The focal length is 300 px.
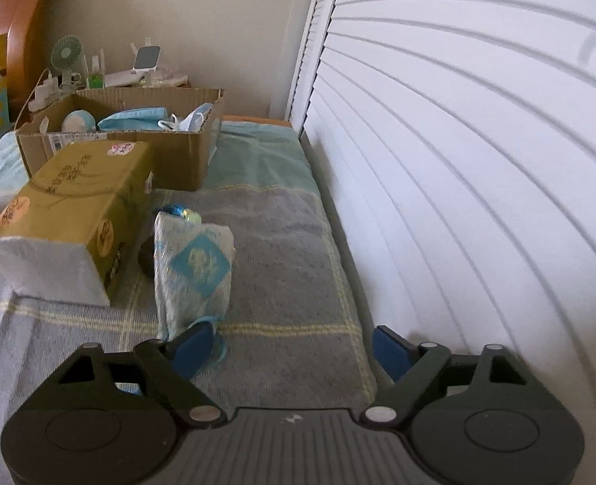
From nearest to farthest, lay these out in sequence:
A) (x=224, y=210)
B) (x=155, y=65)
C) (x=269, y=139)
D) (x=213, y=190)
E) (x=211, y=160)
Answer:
(x=224, y=210) → (x=213, y=190) → (x=211, y=160) → (x=269, y=139) → (x=155, y=65)

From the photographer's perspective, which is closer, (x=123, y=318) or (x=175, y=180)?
(x=123, y=318)

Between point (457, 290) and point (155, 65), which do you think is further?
point (155, 65)

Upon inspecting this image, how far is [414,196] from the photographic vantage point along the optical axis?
174 mm

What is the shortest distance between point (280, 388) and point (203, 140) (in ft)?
0.690

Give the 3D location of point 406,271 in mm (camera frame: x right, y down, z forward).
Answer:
(68, 18, 178)

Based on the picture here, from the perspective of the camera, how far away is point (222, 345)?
0.164 m

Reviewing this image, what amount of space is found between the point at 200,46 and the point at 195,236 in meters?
0.895

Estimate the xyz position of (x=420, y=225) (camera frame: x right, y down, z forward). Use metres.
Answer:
(0.073, -0.011, 0.167)

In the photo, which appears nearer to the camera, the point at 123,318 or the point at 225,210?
the point at 123,318

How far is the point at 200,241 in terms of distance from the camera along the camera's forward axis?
15.5 centimetres

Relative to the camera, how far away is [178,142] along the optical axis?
0.234 m

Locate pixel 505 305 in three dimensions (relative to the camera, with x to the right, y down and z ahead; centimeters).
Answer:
(8.5, 2.5, 9.9)

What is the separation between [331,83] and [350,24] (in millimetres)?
89

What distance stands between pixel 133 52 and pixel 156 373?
3.400 feet

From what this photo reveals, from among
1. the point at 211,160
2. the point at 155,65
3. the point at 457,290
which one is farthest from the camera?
the point at 155,65

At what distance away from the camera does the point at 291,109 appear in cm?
88.4

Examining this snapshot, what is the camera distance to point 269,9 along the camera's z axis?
0.704 meters

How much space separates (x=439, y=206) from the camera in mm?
150

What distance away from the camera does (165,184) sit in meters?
0.262

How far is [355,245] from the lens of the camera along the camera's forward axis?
0.257m

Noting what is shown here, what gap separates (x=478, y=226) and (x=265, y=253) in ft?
0.493

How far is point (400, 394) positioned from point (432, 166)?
0.443 ft
